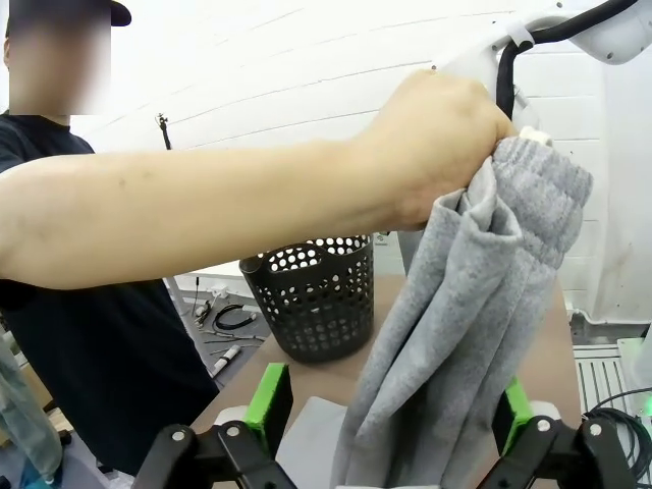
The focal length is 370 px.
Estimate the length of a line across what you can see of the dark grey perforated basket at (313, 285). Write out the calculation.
Real span ≈ 19.0 cm
Edge pixels: (264, 316), (372, 286)
Span in the image = √((372 − 264)² + (316 − 286)²) = 112 px
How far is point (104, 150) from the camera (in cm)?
257.0
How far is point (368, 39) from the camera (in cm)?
154.7
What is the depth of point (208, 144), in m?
2.139
